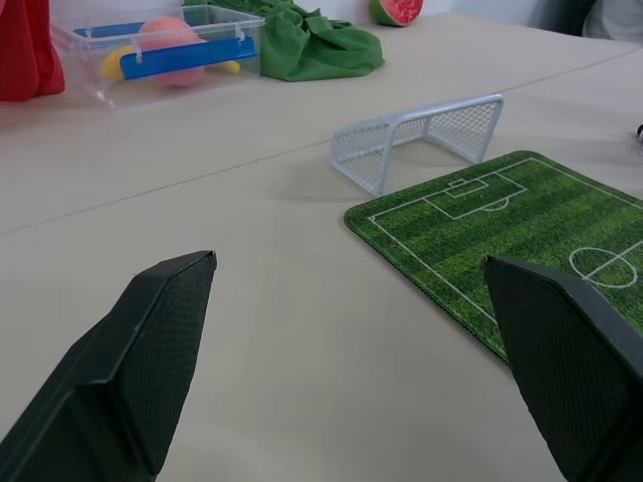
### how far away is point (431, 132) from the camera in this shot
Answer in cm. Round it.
Looks like 36 centimetres.

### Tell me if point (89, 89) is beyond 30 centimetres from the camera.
yep

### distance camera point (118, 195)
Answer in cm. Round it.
28 centimetres, roughly.

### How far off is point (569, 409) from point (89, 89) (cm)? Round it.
It's about 50 centimetres.

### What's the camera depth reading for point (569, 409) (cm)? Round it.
Close to 7 centimetres.

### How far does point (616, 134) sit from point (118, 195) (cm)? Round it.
It's about 44 centimetres.

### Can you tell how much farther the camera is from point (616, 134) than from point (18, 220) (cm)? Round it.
Looks like 12 centimetres.

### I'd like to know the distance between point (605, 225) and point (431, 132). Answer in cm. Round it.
Around 16 centimetres, point to point.

